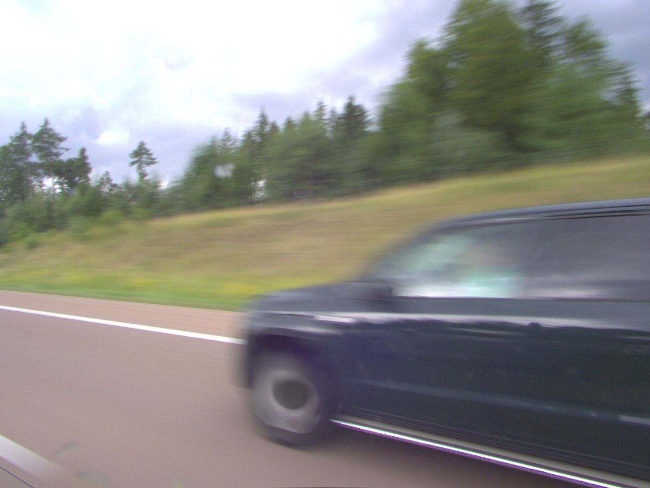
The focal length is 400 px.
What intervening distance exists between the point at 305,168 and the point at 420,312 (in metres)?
30.2

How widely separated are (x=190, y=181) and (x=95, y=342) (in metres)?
34.9

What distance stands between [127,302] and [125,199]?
3276cm

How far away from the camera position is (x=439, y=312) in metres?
2.59

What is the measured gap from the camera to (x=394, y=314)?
266 centimetres

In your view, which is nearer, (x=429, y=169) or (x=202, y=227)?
(x=202, y=227)

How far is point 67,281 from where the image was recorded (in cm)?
2044

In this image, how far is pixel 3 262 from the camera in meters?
30.8

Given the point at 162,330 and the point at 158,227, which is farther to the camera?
the point at 158,227

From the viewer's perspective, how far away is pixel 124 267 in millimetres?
22306

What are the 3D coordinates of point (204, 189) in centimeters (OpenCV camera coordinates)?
(-1093, -479, 3625)

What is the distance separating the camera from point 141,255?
23605 millimetres

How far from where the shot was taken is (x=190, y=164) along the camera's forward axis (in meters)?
40.3

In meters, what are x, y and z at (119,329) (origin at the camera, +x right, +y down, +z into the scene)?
(-4.27, 1.71, 8.22)

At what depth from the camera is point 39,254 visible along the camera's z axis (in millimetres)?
30450

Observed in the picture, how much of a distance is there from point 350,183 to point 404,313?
89.8ft

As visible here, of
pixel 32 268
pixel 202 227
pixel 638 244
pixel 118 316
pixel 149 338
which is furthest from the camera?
pixel 32 268

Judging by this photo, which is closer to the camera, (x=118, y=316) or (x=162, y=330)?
(x=162, y=330)

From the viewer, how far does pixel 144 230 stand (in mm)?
28256

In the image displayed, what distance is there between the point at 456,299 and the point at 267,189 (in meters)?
32.7

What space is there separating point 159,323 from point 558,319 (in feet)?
26.6

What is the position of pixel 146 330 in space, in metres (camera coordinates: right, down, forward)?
(-3.67, 1.69, 8.12)

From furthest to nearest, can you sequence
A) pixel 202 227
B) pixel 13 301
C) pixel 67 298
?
pixel 202 227
pixel 67 298
pixel 13 301
